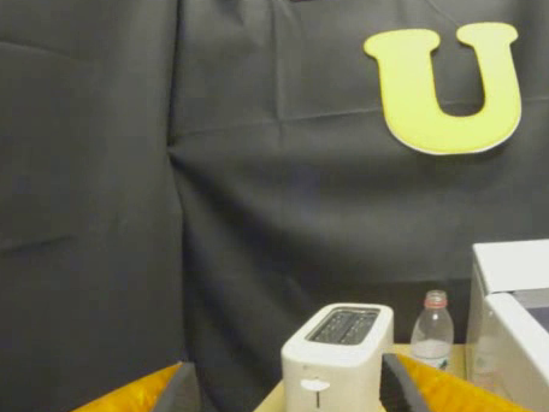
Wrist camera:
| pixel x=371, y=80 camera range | 80.6 cm |
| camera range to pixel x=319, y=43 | 85.7 cm |
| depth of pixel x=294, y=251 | 88.3 cm |
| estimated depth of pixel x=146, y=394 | 11.5 cm |
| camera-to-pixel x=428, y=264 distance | 77.9 cm |
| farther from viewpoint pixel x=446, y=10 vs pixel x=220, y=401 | pixel x=220, y=401 |
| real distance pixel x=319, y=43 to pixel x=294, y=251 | 57.0 cm |
